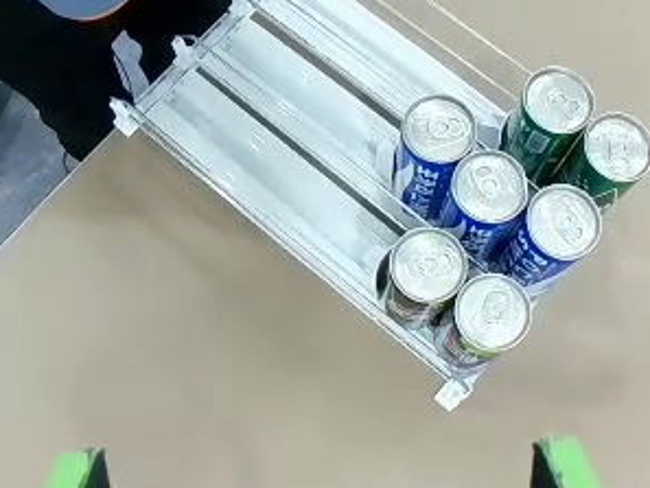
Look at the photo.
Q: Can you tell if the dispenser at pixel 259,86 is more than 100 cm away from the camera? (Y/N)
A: N
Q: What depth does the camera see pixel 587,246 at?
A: 49.9 cm
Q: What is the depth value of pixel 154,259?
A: 64.7 cm
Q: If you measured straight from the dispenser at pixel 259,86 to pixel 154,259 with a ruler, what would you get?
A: 17.7 cm
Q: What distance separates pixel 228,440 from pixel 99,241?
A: 20.0 cm
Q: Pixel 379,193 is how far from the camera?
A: 65.2 cm
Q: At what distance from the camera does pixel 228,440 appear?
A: 60.9 cm
